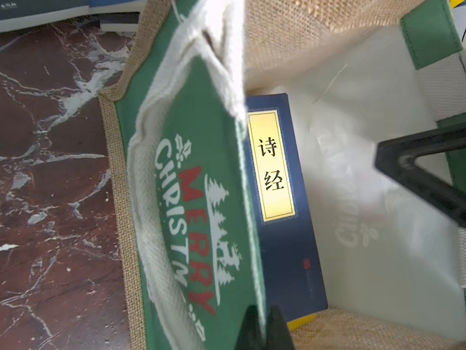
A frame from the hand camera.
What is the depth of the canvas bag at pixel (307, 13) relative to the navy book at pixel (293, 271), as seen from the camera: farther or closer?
closer
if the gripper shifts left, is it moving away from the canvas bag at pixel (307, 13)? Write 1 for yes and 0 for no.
1
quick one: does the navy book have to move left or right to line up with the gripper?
left
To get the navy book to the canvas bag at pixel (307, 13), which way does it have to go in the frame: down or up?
up
